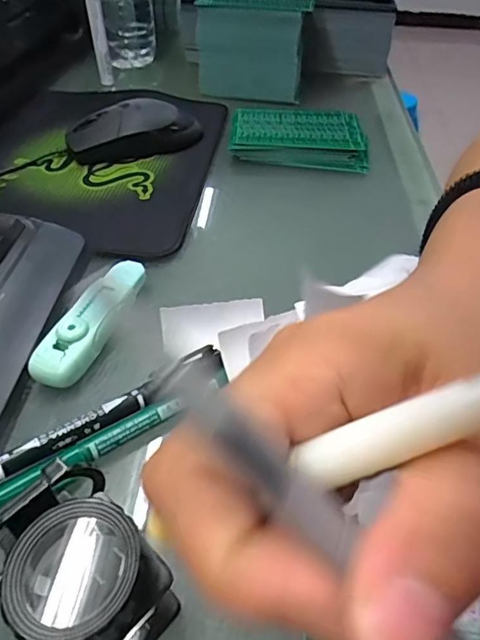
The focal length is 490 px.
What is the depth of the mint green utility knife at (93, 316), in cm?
26.8
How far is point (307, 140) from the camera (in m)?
0.42
